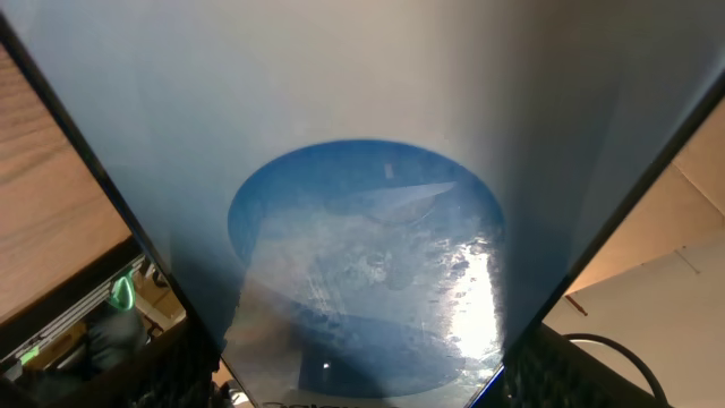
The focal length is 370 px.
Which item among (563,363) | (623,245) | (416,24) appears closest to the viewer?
(416,24)

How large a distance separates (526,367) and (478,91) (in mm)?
66

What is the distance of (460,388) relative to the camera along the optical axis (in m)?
0.10

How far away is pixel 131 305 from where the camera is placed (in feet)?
1.31

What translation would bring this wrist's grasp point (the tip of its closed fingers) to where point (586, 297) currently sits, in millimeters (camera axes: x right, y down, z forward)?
(2199, 891, 3537)

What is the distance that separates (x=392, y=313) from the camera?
0.244ft

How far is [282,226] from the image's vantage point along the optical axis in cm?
6.1

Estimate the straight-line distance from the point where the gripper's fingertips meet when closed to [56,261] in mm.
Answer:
292

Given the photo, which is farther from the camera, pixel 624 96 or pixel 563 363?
pixel 563 363

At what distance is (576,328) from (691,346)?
0.92 meters

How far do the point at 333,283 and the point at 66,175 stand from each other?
21.7 cm

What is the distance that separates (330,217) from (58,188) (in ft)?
0.75

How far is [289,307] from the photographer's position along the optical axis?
75 millimetres

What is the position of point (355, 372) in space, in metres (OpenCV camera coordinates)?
(-0.003, 0.042, 0.093)

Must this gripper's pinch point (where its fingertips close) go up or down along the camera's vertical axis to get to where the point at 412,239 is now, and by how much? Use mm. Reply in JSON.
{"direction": "up", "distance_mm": 28}

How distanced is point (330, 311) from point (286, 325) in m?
0.01

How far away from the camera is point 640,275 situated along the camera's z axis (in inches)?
135.37

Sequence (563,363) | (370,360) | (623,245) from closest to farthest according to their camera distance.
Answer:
(563,363) → (370,360) → (623,245)

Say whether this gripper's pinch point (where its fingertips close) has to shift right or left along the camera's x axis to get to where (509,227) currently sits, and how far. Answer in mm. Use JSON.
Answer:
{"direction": "right", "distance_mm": 24}

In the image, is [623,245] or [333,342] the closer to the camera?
[333,342]

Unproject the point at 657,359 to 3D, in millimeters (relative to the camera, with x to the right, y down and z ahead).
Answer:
(2380, 1264, 2962)

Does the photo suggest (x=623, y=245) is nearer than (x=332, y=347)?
No

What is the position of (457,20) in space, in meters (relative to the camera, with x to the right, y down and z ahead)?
(0.011, -0.021, 0.042)

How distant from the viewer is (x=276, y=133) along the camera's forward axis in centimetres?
5.1

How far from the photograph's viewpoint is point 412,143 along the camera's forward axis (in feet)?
0.17

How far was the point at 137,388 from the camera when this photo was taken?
6.3cm
